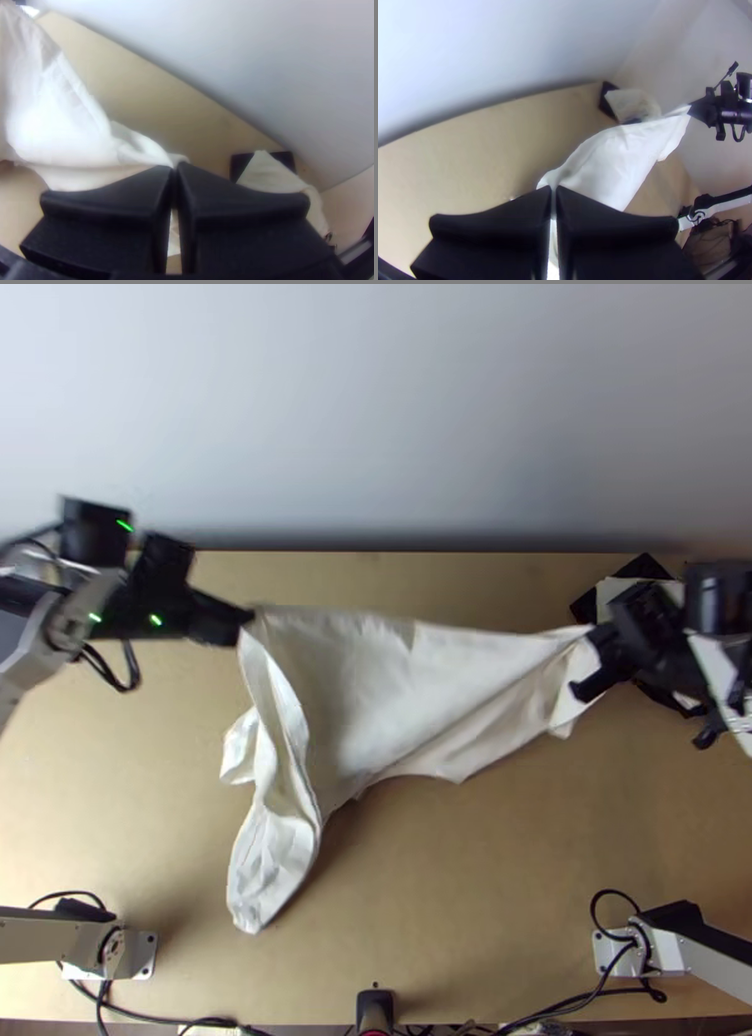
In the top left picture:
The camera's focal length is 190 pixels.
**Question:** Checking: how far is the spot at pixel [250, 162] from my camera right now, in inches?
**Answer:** Close to 16.3 inches.

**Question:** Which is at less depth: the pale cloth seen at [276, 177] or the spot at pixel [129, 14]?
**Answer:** The pale cloth seen at [276, 177] is closest.

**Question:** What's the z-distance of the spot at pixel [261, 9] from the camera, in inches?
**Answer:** Its depth is about 14.5 inches.

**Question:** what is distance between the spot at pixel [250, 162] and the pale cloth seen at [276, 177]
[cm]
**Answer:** 7.3 centimeters or so.

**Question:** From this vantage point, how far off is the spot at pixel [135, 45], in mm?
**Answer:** The camera is 659 millimeters from the spot at pixel [135, 45].

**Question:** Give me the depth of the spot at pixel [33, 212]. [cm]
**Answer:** It's 26.6 centimeters away.

